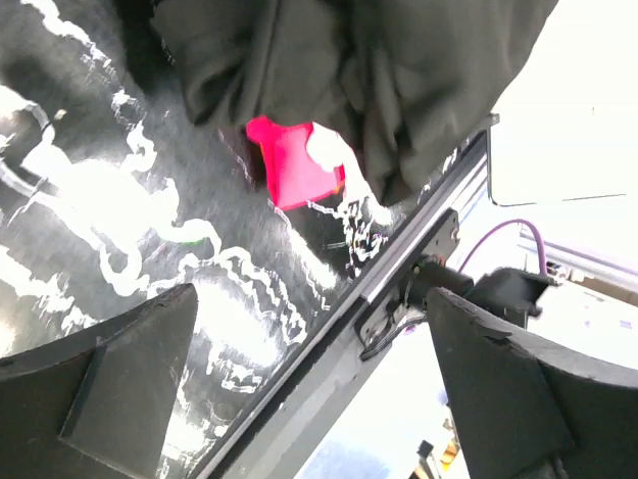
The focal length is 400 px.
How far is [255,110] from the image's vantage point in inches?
7.14

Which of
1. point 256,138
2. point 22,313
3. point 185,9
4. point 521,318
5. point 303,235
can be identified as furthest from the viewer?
point 521,318

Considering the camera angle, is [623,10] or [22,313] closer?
[22,313]

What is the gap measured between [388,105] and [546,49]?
28.0 centimetres

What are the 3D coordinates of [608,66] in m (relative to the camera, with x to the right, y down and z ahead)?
(0.279, -0.166, 0.381)

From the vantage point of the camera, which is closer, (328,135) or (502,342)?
(502,342)

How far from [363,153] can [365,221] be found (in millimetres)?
149

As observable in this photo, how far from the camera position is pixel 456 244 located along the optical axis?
1.752 feet

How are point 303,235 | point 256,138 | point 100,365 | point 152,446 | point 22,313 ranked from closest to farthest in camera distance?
point 100,365, point 152,446, point 22,313, point 256,138, point 303,235

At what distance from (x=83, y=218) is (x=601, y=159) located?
0.517 metres

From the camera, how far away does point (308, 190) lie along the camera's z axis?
26.7 cm

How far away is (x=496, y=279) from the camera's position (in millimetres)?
405

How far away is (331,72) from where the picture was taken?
7.60 inches

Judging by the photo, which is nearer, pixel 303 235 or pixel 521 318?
pixel 303 235

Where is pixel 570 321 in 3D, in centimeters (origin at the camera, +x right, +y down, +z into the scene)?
(21.8, 7.1, 34.2)

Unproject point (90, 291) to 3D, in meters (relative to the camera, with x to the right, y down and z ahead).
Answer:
(-0.126, 0.029, 0.217)

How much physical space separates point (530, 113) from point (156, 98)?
0.394 meters

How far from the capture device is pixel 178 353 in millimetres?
127

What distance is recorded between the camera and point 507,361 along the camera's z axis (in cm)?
9.1

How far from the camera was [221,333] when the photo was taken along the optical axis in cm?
29.7

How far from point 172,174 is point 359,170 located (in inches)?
4.47

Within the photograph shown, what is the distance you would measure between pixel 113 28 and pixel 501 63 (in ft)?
0.674

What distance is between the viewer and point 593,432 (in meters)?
0.064
